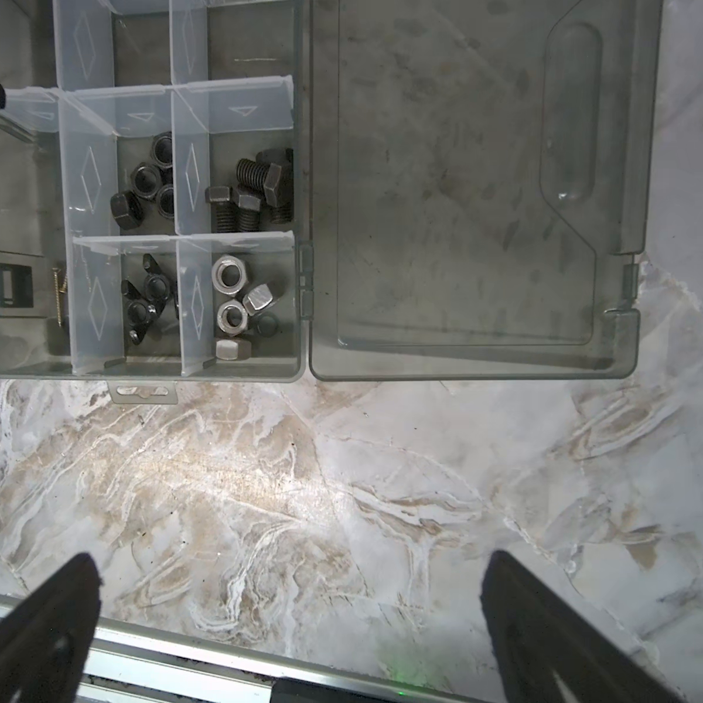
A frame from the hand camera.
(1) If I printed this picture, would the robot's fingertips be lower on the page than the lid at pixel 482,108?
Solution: Yes
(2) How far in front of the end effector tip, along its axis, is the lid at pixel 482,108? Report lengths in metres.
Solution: 0.222 m
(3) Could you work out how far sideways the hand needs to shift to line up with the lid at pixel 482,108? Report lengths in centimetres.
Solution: Right: 12.2 cm
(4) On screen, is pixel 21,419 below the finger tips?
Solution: No
